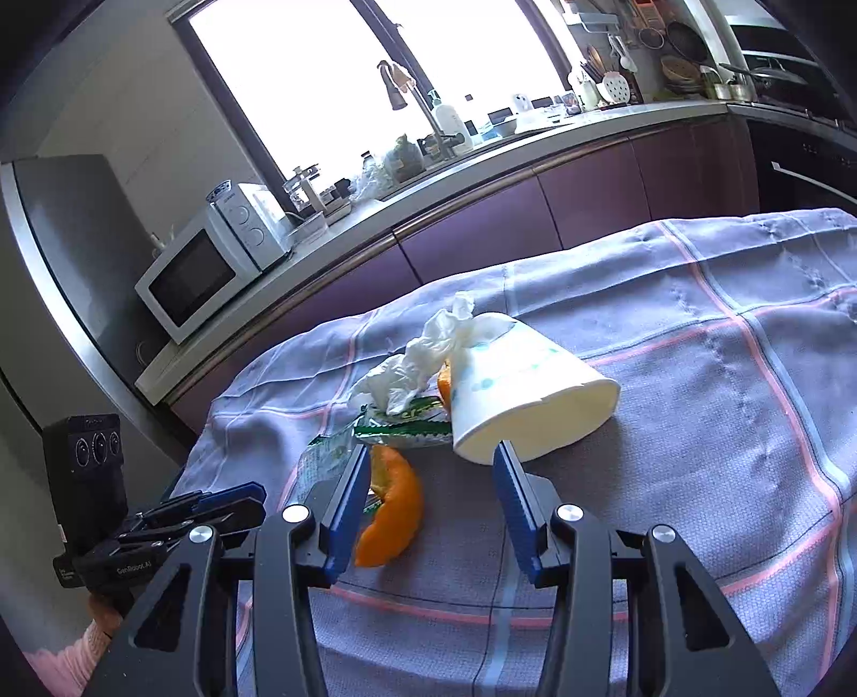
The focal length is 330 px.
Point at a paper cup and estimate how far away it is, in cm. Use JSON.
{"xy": [519, 388], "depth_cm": 14.0}
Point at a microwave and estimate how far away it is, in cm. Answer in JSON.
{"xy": [236, 236], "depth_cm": 69.7}
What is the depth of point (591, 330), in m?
0.211
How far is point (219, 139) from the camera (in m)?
0.786
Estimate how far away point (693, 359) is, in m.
0.148
